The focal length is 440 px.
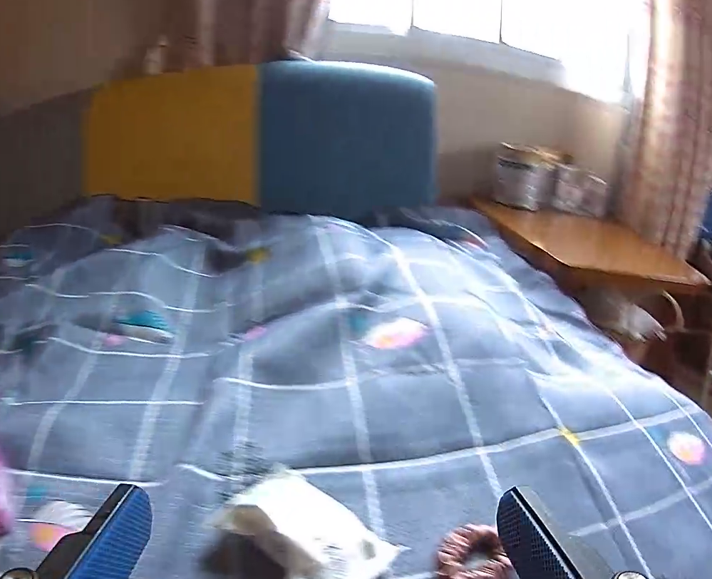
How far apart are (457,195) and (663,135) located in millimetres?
712

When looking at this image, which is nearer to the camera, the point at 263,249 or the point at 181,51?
the point at 263,249

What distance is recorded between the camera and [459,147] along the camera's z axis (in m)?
1.197

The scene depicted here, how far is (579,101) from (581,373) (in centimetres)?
109.6

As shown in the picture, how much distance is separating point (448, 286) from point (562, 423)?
0.780 ft

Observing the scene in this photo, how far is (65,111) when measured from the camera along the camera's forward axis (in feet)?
2.530

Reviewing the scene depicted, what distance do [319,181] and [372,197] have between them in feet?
0.373

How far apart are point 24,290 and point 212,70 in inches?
23.23

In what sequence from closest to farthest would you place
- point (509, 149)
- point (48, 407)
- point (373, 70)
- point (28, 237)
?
point (48, 407)
point (28, 237)
point (373, 70)
point (509, 149)

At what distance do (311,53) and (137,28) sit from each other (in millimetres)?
472

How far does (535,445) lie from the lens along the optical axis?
36.4 cm

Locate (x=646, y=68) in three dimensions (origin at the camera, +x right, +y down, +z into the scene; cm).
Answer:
(90.8, -73.4, 102.6)

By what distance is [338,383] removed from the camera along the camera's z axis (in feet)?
1.381

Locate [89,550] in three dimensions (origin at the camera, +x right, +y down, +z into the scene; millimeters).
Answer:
(-54, 51, 65)

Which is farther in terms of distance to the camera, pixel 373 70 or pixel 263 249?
pixel 373 70

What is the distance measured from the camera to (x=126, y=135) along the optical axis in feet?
2.621

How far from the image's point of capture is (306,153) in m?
0.862

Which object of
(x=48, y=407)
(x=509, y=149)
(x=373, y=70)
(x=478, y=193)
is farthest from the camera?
(x=478, y=193)

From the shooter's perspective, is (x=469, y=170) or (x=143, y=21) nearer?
(x=143, y=21)

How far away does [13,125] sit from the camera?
2.471ft

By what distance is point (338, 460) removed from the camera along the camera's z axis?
34.3cm

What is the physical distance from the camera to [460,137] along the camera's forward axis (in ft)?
3.903

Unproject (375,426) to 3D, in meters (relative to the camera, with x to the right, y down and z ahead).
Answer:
(0.018, 0.121, 0.375)
